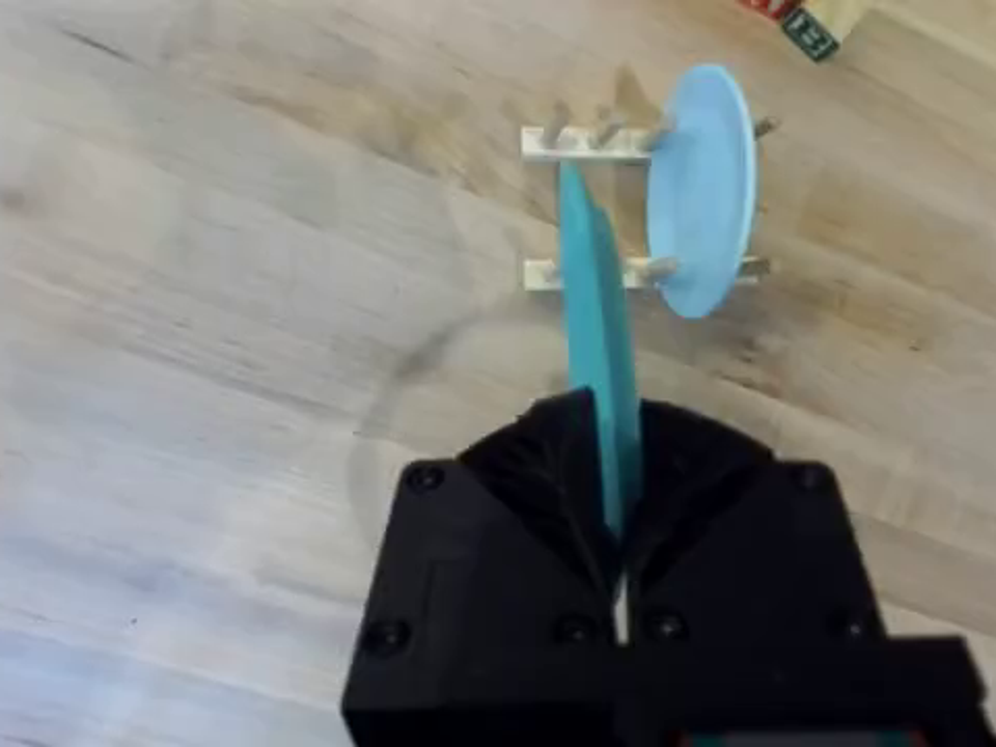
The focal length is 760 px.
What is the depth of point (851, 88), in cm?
43.3
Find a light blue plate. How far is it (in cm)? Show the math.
Pixel: (706, 158)
Endpoints: (702, 67), (702, 316)
Span in the image = 316 - 67 = 249 px
Real span ~ 11.1 cm
Depth = focal length * real span / span in the image = 760 * 11.1 / 249 = 33.9 cm
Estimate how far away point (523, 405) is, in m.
0.410
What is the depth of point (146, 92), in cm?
36.9
